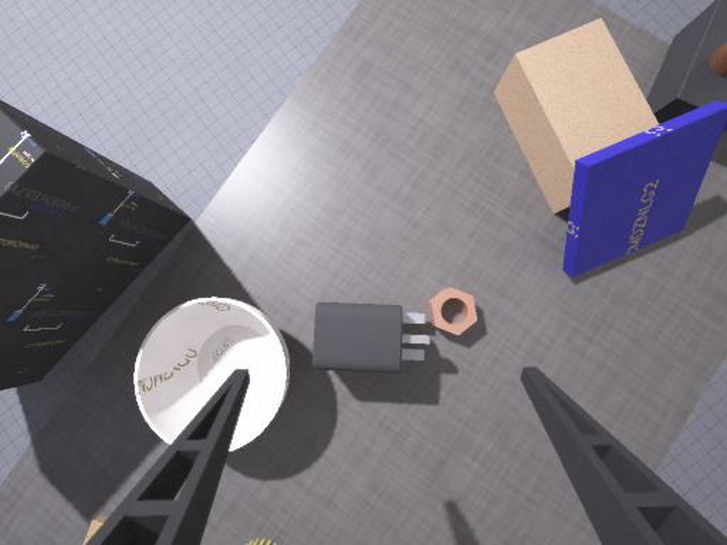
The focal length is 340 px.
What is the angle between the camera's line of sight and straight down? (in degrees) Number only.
6
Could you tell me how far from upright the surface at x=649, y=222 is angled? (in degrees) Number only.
45
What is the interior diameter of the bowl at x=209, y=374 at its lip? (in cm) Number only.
8
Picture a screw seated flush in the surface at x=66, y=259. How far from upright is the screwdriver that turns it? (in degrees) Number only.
90
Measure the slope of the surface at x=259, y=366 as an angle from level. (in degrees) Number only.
0
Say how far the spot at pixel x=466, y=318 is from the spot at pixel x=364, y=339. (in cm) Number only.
7
